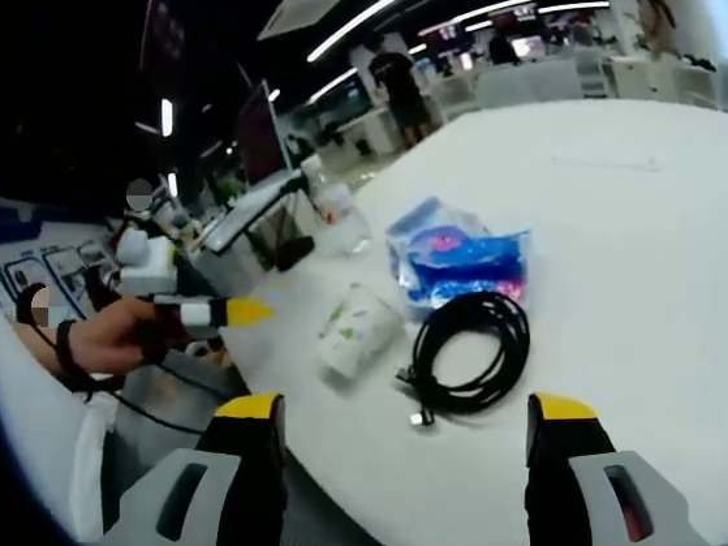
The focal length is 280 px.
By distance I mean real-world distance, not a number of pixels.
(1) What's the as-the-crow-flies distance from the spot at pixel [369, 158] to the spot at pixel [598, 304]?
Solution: Approx. 179.8 inches
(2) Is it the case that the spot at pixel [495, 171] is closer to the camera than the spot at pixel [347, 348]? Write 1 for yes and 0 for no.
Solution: 0
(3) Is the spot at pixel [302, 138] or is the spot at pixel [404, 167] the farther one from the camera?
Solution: The spot at pixel [302, 138]
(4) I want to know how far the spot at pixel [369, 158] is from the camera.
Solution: Approx. 169.9 inches
